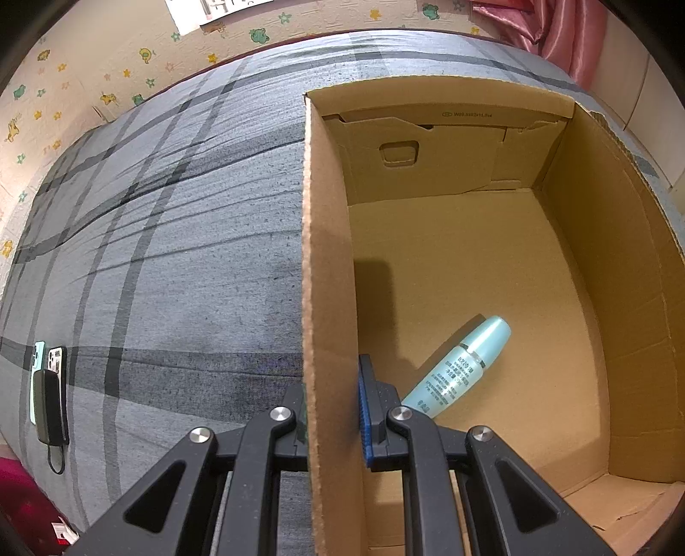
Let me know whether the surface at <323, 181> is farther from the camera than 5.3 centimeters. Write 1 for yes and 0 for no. 1
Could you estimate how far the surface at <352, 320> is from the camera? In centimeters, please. Somewhere near 11.0 centimeters.
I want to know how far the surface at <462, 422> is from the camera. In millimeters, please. Approximately 146 millimeters.
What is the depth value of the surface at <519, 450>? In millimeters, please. The camera is 129 millimeters from the surface at <519, 450>.
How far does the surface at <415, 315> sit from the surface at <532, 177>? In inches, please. They're about 7.3 inches apart.
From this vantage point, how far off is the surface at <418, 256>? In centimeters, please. About 19.6 centimeters from the camera.
